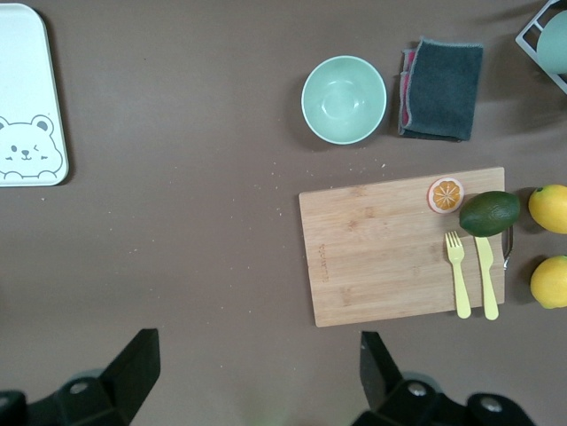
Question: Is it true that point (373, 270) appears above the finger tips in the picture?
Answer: Yes.

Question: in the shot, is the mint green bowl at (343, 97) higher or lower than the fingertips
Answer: In the shot, the mint green bowl at (343, 97) appears higher than the fingertips.

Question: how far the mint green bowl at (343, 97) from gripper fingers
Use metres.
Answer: The gap from the gripper tips to the mint green bowl at (343, 97) is around 0.435 metres.

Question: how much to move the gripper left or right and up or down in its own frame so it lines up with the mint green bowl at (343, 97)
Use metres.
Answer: The alignment correction needed for the mint green bowl at (343, 97) in the gripper's own frame is 0.101 metres right and 0.194 metres up.

